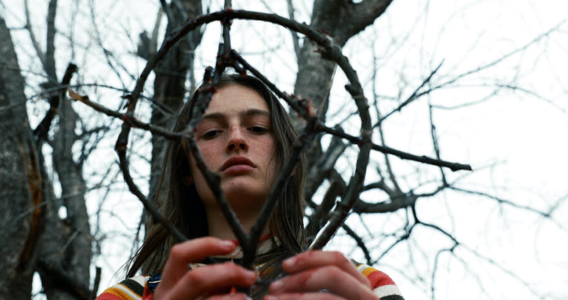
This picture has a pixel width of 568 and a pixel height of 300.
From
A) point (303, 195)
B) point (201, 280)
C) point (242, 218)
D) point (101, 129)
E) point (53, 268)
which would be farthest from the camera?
point (101, 129)

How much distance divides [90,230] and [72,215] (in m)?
0.16

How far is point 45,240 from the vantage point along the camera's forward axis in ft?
12.0

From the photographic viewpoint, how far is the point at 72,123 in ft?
14.3

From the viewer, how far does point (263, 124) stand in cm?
164

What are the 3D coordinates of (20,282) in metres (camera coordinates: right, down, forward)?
(-1.37, 0.69, 3.16)

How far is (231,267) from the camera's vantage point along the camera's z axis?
79 cm

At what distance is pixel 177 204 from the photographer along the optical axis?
5.77 feet

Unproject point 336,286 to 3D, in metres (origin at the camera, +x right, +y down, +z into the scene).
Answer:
(0.07, 0.19, 0.83)

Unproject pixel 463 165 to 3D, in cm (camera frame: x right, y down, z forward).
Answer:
(30, 3, 103)

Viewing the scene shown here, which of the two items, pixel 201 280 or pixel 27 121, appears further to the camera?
pixel 27 121

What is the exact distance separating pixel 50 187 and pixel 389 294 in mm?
2679

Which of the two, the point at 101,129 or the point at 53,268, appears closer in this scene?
the point at 53,268

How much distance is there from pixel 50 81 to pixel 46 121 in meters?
0.41

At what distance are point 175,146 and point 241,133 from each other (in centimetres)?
36

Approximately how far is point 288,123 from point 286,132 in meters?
0.05

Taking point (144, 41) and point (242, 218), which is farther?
point (144, 41)

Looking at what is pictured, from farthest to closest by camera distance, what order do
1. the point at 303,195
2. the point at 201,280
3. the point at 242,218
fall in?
1. the point at 303,195
2. the point at 242,218
3. the point at 201,280

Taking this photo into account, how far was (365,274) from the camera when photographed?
150 centimetres

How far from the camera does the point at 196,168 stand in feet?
5.43

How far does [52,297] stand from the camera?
11.6 feet

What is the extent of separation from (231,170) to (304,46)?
1.62 metres

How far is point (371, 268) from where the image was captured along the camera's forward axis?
1534 mm
